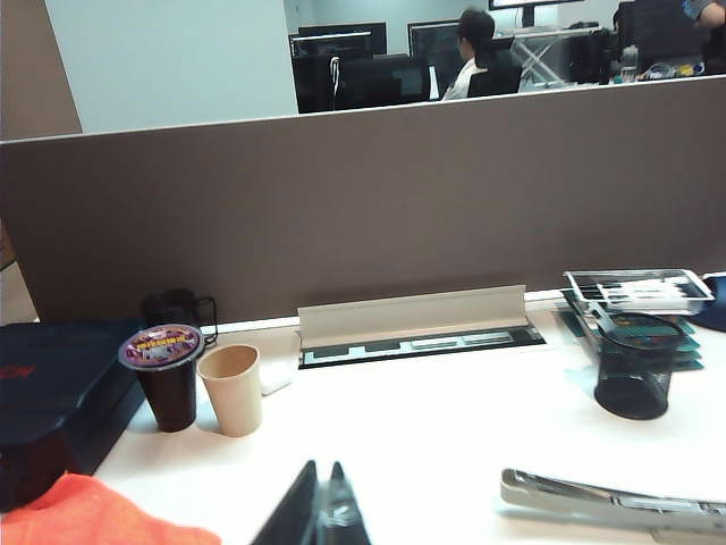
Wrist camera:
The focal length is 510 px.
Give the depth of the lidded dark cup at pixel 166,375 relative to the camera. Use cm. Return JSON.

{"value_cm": 59}

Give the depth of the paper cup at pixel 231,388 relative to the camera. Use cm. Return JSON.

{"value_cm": 59}

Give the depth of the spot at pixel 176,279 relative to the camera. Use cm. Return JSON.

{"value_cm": 81}

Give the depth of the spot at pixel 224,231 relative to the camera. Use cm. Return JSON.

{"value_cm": 78}

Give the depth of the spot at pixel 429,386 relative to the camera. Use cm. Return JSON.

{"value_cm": 69}

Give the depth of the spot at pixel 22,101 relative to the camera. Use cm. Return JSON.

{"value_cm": 185}

